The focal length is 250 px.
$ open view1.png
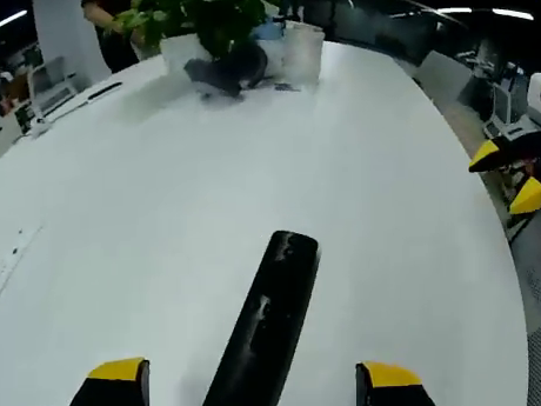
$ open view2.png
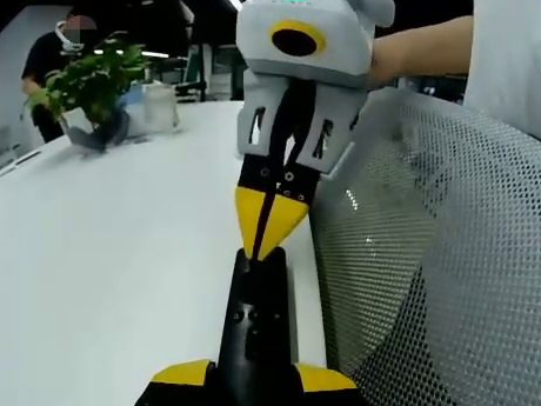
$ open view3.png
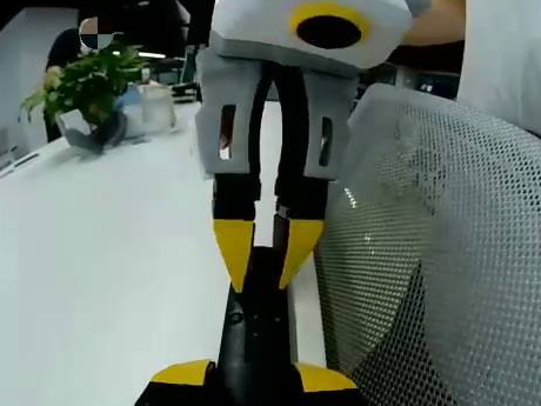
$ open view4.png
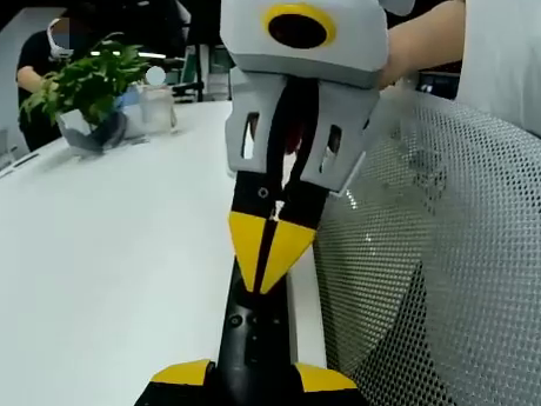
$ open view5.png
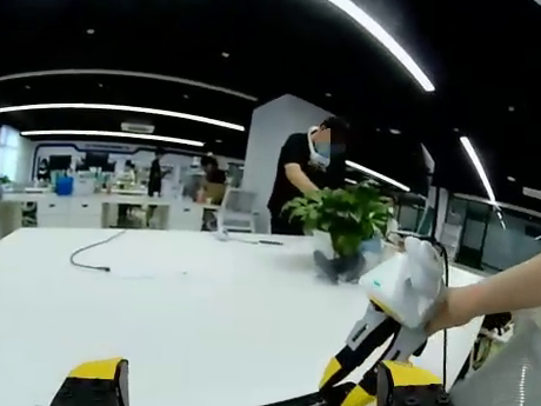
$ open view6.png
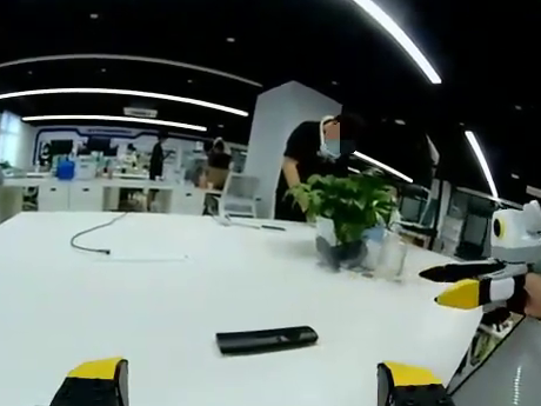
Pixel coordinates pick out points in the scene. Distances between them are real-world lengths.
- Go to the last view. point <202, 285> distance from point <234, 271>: 4.5 inches
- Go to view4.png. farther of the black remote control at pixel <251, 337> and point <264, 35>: The black remote control at pixel <251, 337>
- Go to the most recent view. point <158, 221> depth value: 36.1 inches
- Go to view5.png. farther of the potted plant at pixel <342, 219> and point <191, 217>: Point <191, 217>
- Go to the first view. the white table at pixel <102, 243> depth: 7.7 inches
